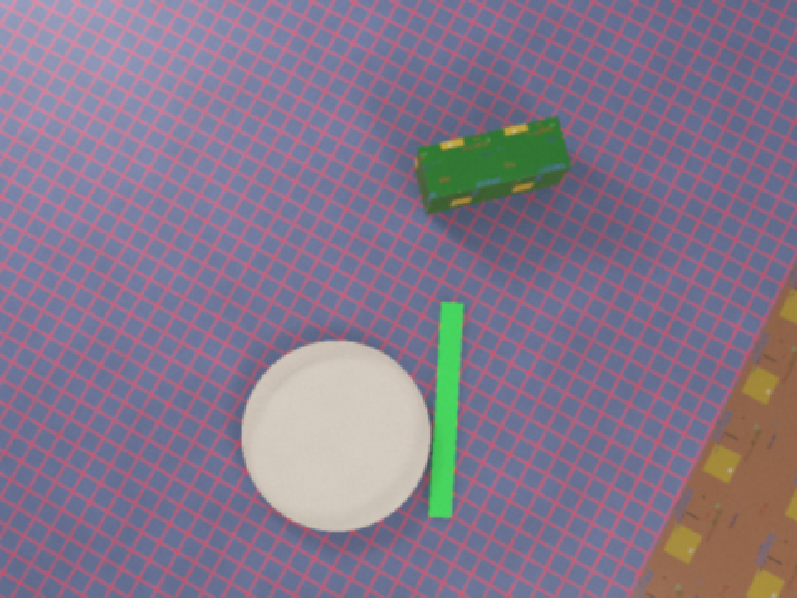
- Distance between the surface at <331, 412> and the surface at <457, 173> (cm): 25.5
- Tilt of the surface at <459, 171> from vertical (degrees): 90
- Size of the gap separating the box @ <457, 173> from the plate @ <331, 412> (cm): 14.4
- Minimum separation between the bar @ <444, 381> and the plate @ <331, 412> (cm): 0.9
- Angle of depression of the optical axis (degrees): 81
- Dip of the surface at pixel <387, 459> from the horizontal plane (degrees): 0
